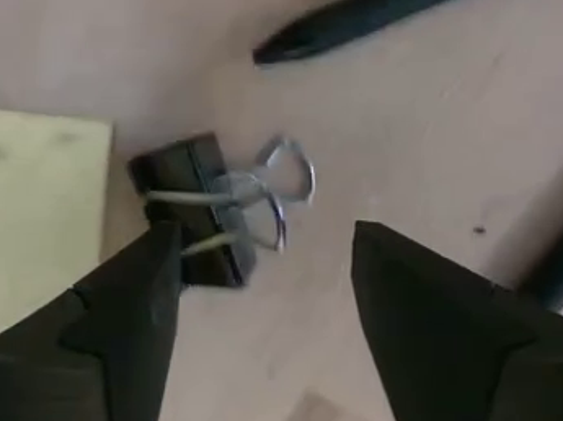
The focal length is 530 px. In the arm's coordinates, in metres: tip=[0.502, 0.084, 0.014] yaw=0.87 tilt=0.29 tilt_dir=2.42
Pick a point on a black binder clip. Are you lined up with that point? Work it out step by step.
Black binder clip: pixel (203, 212)
Spot straight below the gripper: (269, 230)
Error right in the picture: about -0.016 m
Error up in the picture: about 0.005 m
Picture right, in the arm's axes = (cos(yaw), sin(yaw)) = (cos(0.87), sin(0.87)) = (0.645, 0.764)
Picture up, in the arm's axes = (-sin(yaw), cos(yaw)) = (-0.764, 0.645)
Move = error right * picture right + error up * picture up = -0.016 * (0.645, 0.764) + 0.005 * (-0.764, 0.645) = (-0.014, -0.009) m
New position = tip + move = (0.502, 0.084) + (-0.014, -0.009) = (0.488, 0.075) m
Distance to move = sqrt((-0.014)^2 + (-0.009)^2) = 0.017 m
Lined up (within 0.02 m)? 0.017 < 0.02, so yes
